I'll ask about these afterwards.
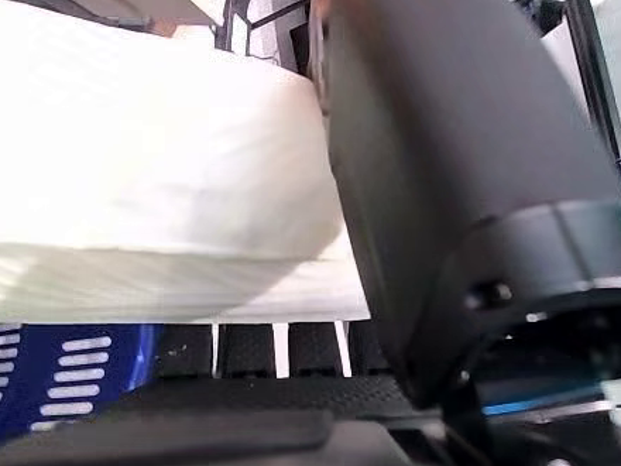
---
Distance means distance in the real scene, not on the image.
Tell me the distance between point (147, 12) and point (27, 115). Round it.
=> 0.27 m
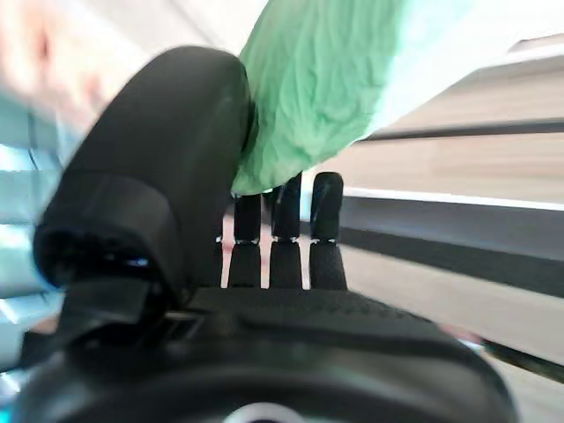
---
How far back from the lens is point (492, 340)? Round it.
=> 0.22 m
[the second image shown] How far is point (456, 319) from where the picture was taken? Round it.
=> 0.25 m
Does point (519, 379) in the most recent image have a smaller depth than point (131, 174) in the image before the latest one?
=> No
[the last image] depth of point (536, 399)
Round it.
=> 0.20 m
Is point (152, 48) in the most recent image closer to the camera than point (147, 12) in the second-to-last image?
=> Yes
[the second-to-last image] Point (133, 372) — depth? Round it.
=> 0.34 m
